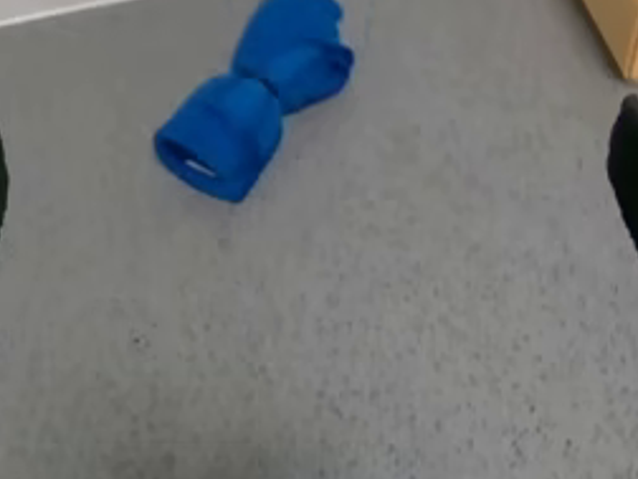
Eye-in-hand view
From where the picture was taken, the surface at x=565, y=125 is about 56.3 centimeters away.
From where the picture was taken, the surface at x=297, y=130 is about 58.6 centimeters away.
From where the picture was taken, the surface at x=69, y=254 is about 54.3 centimeters away.
